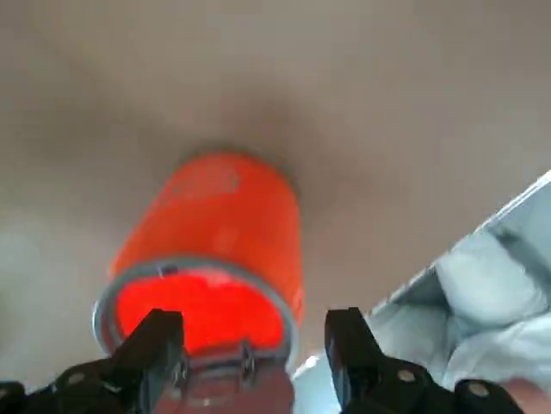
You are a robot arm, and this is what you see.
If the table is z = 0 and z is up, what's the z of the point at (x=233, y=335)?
174 mm

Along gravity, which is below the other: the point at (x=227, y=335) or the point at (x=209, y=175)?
the point at (x=209, y=175)

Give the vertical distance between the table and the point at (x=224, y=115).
0 mm

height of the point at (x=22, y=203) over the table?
0 mm

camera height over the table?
387 mm

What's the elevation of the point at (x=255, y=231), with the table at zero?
160 mm

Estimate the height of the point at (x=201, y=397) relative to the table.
225 mm

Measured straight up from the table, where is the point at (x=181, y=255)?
198 mm

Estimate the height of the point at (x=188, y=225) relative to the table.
168 mm

